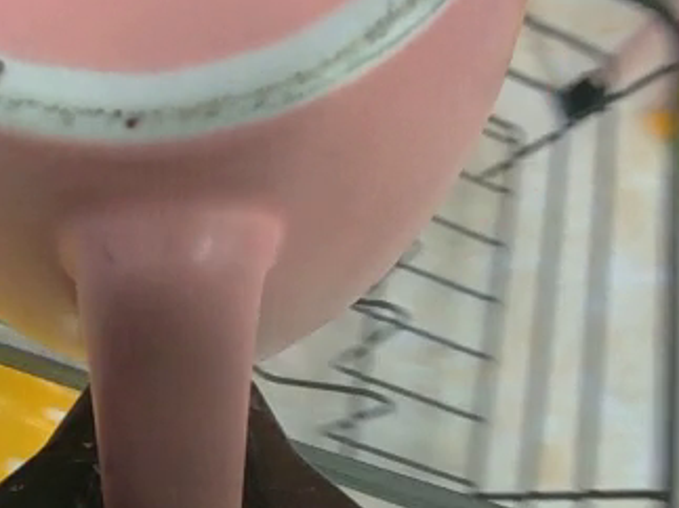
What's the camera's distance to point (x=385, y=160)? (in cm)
7.1
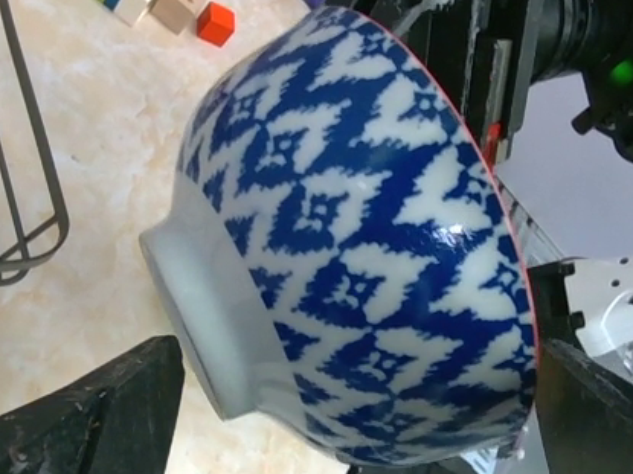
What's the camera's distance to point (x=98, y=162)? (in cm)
48.8
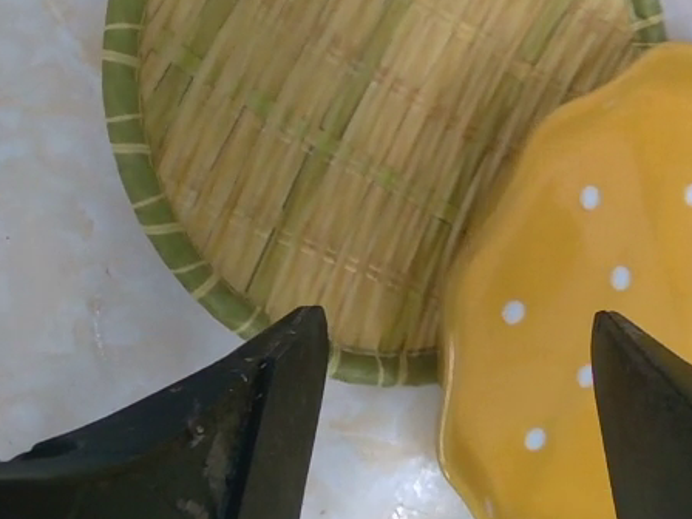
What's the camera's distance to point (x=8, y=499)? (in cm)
5.0
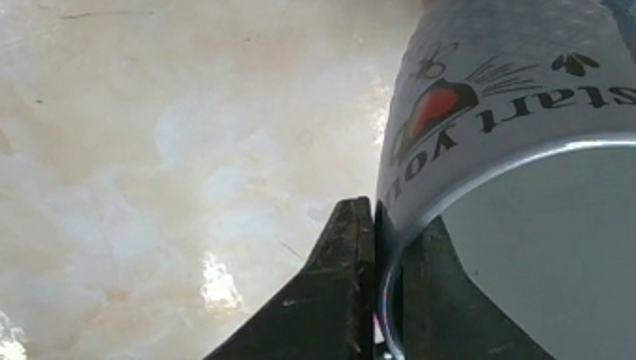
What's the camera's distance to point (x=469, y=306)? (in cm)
9.5
